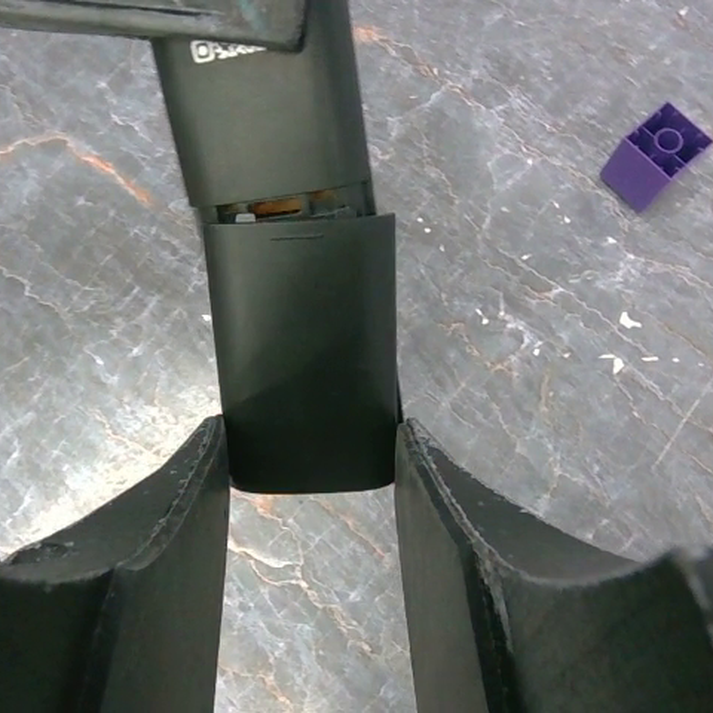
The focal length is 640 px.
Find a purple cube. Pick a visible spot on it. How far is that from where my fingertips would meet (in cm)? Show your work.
Where the fingertips would meet: at (315, 431), depth ≈ 15.0 cm
Purple cube: at (664, 144), depth ≈ 32.6 cm
Forward = object depth - fingertip depth = 32.6 - 15.0 = 17.6 cm
Right of the fingertips ≈ 17.7 cm
Down from the fingertips ≈ -12.6 cm
Distance = √(forward² + right² + down²) = √(17.6² + 17.7² + (-12.6)²) = 28.0 cm
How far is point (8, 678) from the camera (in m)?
0.043
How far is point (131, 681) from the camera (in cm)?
6.4
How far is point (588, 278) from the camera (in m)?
0.348
